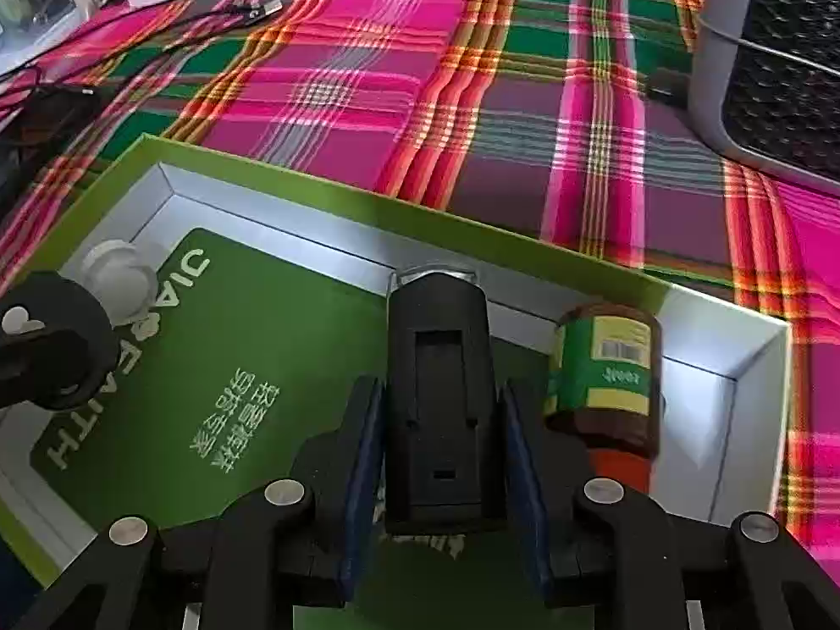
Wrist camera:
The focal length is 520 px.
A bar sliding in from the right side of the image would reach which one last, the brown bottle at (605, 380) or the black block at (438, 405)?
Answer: the black block
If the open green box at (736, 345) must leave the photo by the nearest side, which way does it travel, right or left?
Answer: right
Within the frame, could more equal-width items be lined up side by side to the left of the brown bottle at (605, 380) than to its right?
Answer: yes
